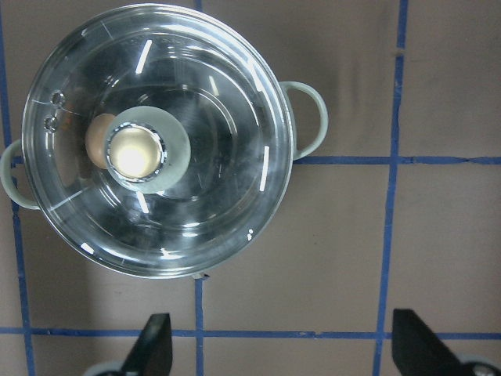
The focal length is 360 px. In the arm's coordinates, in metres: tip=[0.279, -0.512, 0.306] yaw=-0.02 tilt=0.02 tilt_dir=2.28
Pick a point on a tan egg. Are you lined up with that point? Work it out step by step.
Tan egg: at (96, 132)
Going straight down, the gripper lands at: (265, 210)
Offset right in the image ~ -0.176 m
Offset up in the image ~ 0.098 m
Image right, in the arm's axes = (cos(yaw), sin(yaw)) = (cos(-0.02), sin(-0.02)) = (1.000, -0.020)
Image up, in the arm's axes = (-sin(yaw), cos(yaw)) = (0.020, 1.000)
Move = offset right * image right + offset up * image up = -0.176 * (1.000, -0.020) + 0.098 * (0.020, 1.000) = (-0.174, 0.102) m
New position = tip + move = (0.279, -0.512) + (-0.174, 0.102) = (0.105, -0.410) m
Length of the move = sqrt((-0.174)**2 + 0.102**2) = 0.202 m
Lined up (within 0.02 m)? 0.202 >= 0.02, so no
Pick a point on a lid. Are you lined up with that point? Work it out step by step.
Lid: at (153, 84)
Going straight down, the gripper lands at: (265, 210)
Offset right in the image ~ -0.122 m
Offset up in the image ~ 0.151 m
Image right, in the arm's axes = (cos(yaw), sin(yaw)) = (cos(-0.02), sin(-0.02)) = (1.000, -0.020)
Image up, in the arm's axes = (-sin(yaw), cos(yaw)) = (0.020, 1.000)
Move = offset right * image right + offset up * image up = -0.122 * (1.000, -0.020) + 0.151 * (0.020, 1.000) = (-0.119, 0.153) m
New position = tip + move = (0.279, -0.512) + (-0.119, 0.153) = (0.160, -0.359) m
Length of the move = sqrt((-0.119)**2 + 0.153**2) = 0.194 m
Lined up (within 0.02 m)? 0.194 >= 0.02, so no
